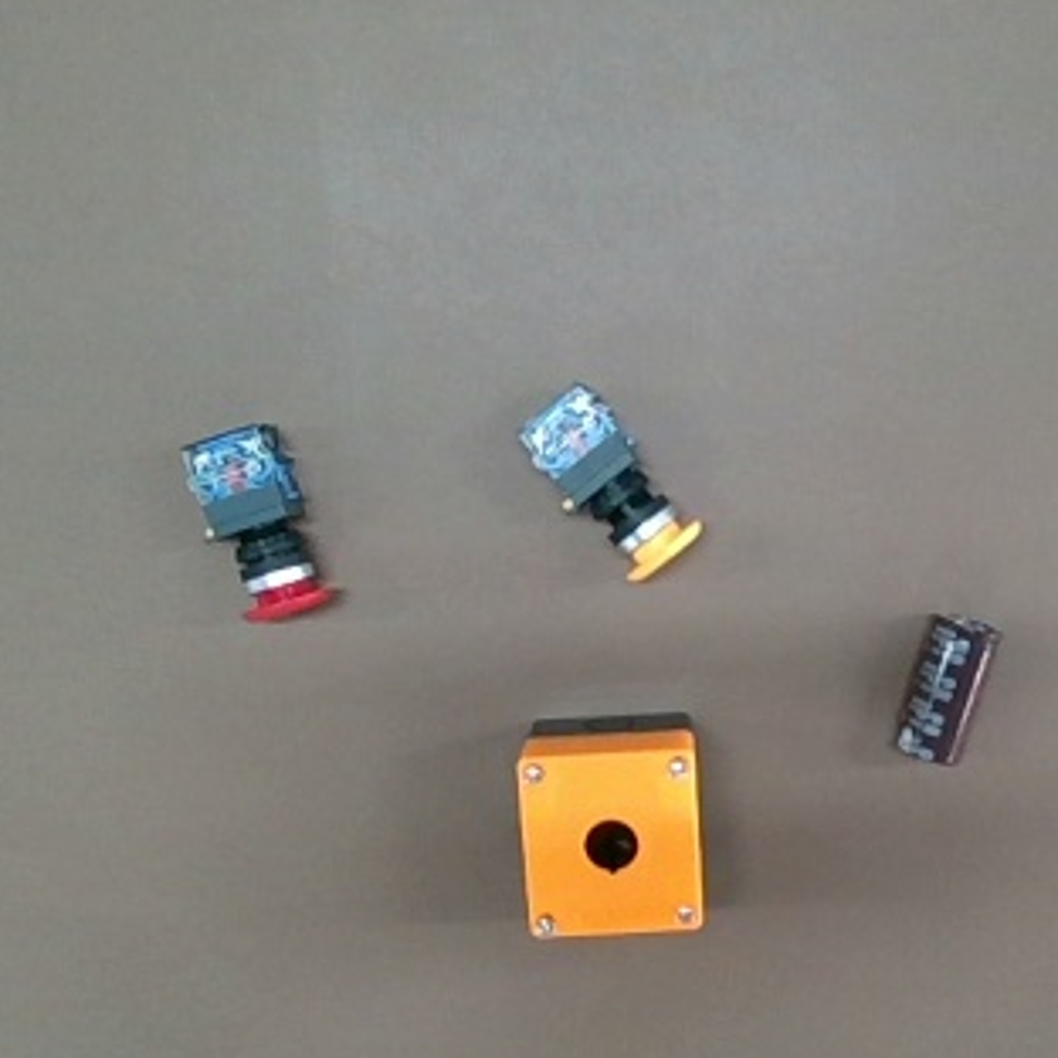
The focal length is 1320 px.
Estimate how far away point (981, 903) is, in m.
0.61
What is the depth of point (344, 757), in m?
0.59
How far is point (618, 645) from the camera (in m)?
0.58
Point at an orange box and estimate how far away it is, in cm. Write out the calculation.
Location: (608, 781)
Endpoints: (604, 721), (615, 934)
Span in the image = √((615 - 604)² + (934 - 721)²) = 213 px
Physical span ≈ 9.1 cm
Distance = focal length · physical span / span in the image = 1320 · 9.1 / 213 = 56.4 cm
